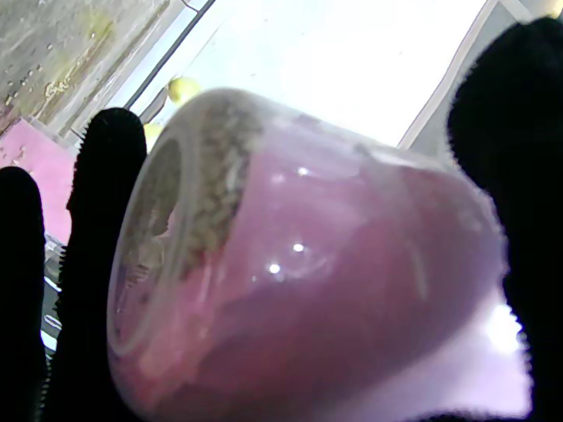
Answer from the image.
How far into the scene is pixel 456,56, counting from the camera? 65.7 centimetres
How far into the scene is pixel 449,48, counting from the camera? 65.5 centimetres
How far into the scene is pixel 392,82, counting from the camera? 61.6 centimetres
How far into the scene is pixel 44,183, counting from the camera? 24.0 centimetres
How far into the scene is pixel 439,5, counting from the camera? 65.6 centimetres
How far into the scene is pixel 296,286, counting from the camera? 7.4 centimetres
